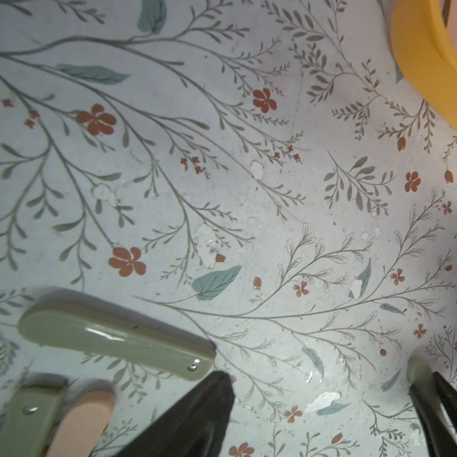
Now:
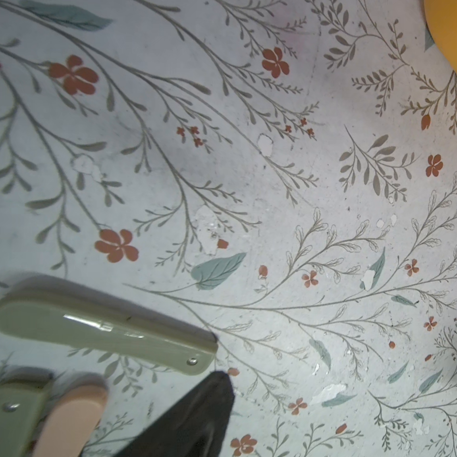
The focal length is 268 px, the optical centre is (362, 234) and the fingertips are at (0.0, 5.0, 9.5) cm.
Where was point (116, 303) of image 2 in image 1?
[125, 313]
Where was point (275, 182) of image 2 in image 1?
[266, 202]
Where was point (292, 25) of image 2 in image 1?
[277, 69]
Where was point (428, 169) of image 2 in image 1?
[407, 185]
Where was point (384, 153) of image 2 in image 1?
[365, 173]
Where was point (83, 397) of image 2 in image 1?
[93, 401]
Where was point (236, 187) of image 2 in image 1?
[232, 207]
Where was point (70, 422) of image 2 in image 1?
[81, 424]
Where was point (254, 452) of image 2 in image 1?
out of view
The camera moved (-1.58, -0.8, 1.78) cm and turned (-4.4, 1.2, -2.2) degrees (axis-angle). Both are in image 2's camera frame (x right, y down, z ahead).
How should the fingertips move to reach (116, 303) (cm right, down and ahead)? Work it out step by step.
In image 1: (125, 313)
Lens distortion: small
Corrected for the turn = (125, 313) rotated by (4.4, -1.2, 2.2) degrees = (117, 283)
Shift in y = 283 - 303 = -20 px
Pixels from centre = 283 - 234 = 49 px
Depth = (focal length * move down - pixels from centre * move ahead) / shift = (268 * (-0.8) - 49 * 1.78) / (-20) = (-214.4 - 87.22) / (-20) = -301.62 / (-20) = 15.1 cm
Right of the camera ~ -13.9 cm
Down from the camera ~ 3.6 cm
Offset = (right, down, depth) - fingertips = (-13.9, 3.6, 15.1) - (0.0, 5.0, 9.5) = (-13.9, -1.4, 5.6) cm
Would closing now pinch that exact spot? no
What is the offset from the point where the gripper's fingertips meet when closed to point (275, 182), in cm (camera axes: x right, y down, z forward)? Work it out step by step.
In image 1: (266, 202)
Lens distortion: small
Corrected for the turn = (266, 202) rotated by (4.4, -1.2, 2.2) degrees = (260, 177)
Shift in x = 260 - 275 = -15 px
Pixels from centre = 260 - 362 = -102 px
Depth = (focal length * move right - pixels from centre * move ahead) / shift = (268 * (-1.58) - (-102) * 1.78) / (-15) = (-423.44 - (-181.56)) / (-15) = -241.88 / (-15) = 16.1 cm
Right of the camera ~ -5.2 cm
Down from the camera ~ -2.9 cm
Offset = (right, down, depth) - fingertips = (-5.2, -2.9, 16.1) - (0.0, 5.0, 9.5) = (-5.2, -7.9, 6.6) cm
Would closing now pinch that exact spot? no
